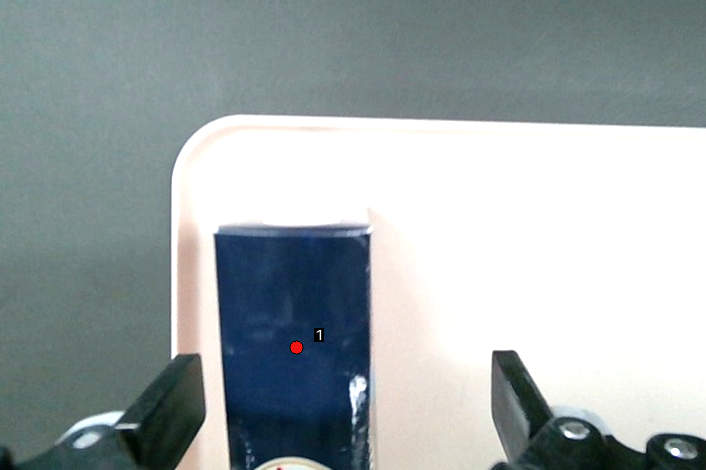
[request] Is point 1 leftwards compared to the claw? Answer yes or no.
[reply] Yes
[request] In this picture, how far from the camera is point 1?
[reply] Looks like 170 mm.
